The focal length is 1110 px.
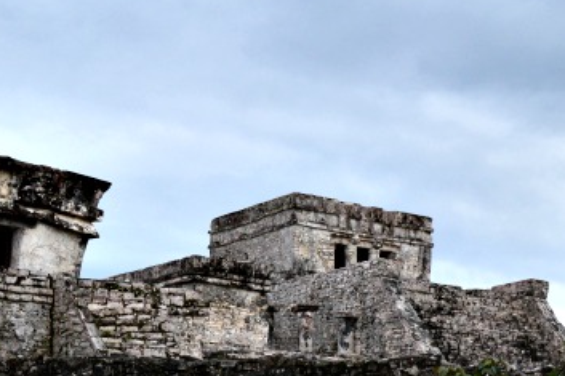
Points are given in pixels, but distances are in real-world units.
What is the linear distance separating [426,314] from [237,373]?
1468 centimetres

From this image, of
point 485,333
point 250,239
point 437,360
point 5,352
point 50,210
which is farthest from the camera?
point 250,239

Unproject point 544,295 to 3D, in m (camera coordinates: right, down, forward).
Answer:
(7.14, 2.92, 30.02)

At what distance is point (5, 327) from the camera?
737 inches

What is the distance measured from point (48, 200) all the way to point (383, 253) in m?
14.7

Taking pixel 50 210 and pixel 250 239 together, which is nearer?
pixel 50 210

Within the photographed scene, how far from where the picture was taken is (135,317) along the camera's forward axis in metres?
19.5

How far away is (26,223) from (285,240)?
12.0 metres

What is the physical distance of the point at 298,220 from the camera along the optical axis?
32.1m

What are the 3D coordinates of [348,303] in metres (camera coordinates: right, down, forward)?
(1.55, 2.73, 26.21)

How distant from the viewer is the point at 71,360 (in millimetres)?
14918

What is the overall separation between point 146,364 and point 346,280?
12677mm

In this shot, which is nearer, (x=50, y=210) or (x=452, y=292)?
(x=50, y=210)

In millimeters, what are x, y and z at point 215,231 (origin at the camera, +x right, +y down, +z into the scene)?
(-2145, 1383, 35513)

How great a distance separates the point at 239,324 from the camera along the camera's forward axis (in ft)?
74.5

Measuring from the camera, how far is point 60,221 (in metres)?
21.5

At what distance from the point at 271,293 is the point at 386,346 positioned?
4.05 meters

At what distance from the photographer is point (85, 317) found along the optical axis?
18759mm

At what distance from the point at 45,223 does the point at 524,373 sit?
11.9 m

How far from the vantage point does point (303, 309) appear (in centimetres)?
2581

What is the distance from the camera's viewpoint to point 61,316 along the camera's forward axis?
19.1m

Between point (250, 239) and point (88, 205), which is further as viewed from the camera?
point (250, 239)

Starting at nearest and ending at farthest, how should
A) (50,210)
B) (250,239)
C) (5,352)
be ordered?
(5,352) < (50,210) < (250,239)
